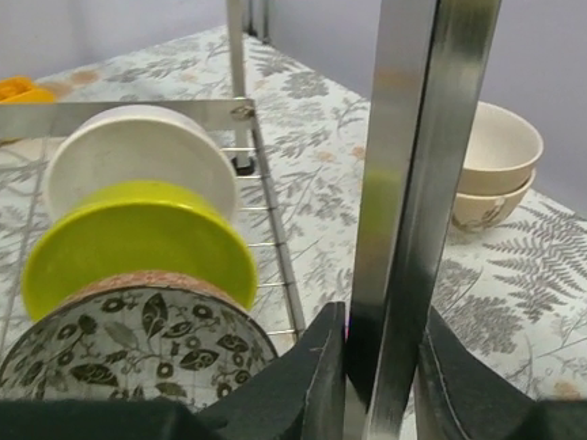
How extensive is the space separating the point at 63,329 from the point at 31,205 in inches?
12.21

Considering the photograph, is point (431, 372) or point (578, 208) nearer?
point (431, 372)

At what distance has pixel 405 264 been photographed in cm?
9.9

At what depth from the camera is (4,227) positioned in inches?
19.09

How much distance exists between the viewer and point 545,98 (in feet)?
1.871

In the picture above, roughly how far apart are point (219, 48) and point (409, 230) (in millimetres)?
686

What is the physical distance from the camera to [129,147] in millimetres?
339

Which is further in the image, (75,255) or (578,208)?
(578,208)

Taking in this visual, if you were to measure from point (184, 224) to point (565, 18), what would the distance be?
0.431 meters

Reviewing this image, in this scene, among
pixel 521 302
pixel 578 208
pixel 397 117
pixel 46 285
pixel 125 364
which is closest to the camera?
pixel 397 117

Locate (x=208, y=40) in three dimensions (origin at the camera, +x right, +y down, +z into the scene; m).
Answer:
(-0.100, -0.222, 0.755)

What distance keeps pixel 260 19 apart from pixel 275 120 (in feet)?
0.844

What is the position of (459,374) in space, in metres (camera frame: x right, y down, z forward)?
(0.027, 0.025, 0.091)

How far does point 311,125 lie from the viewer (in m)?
0.614

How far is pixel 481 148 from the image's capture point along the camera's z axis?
49.6cm

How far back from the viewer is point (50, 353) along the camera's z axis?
222 millimetres

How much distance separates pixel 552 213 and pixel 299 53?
1.400ft

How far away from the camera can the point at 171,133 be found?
0.336 metres

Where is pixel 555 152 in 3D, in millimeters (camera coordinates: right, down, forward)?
(279, -72, 588)

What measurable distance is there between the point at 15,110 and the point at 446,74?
46.6cm

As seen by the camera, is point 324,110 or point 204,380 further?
point 324,110

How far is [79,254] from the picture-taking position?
28.6cm

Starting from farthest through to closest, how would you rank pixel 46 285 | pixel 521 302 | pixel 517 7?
pixel 517 7, pixel 521 302, pixel 46 285
